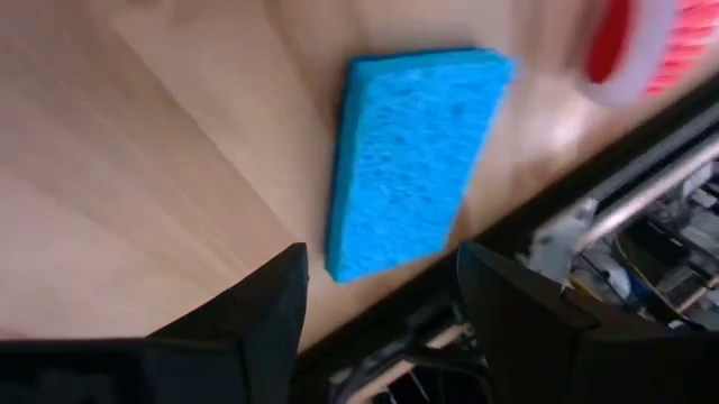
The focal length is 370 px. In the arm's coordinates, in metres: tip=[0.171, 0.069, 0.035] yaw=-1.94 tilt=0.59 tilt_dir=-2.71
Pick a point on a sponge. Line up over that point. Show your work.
Sponge: at (410, 158)
Where the gripper would land: (336, 178)
Gap right in the image ≈ 0.029 m
Gap up in the image ≈ 0.003 m
Image right, in the arm's axes = (cos(yaw), sin(yaw)) = (cos(-1.94), sin(-1.94)) = (-0.361, -0.933)
Image up, in the arm's axes = (-sin(yaw), cos(yaw)) = (0.933, -0.361)
Move = gap right × image right + gap up × image up = 0.029 × (-0.361, -0.933) + 0.003 × (0.933, -0.361) = (-0.008, -0.028) m
New position = tip + move = (0.171, 0.069) + (-0.008, -0.028) = (0.163, 0.041) m
Distance to move = √((-0.008)² + (-0.028)²) = 0.029 m
Lined up to begin with (within 0.02 m)? 0.029 ≥ 0.02, so no
